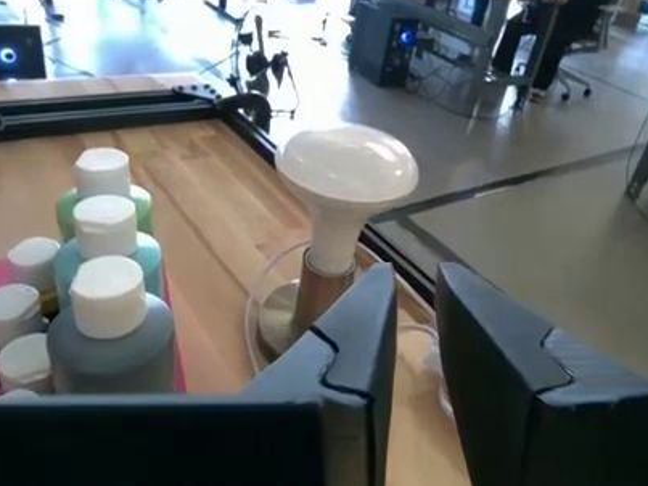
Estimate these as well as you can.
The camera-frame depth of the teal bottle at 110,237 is 0.24 meters.
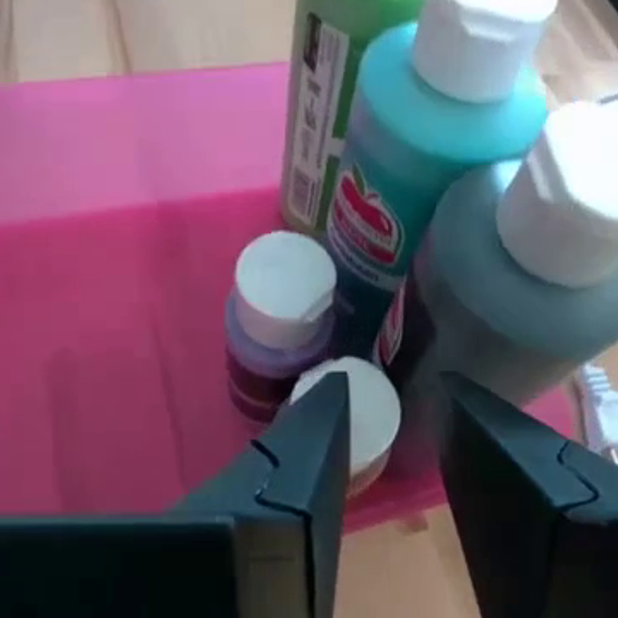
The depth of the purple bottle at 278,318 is 0.14 meters.
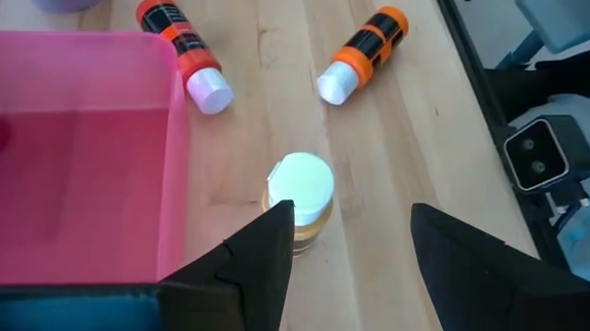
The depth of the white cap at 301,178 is 0.13 meters.
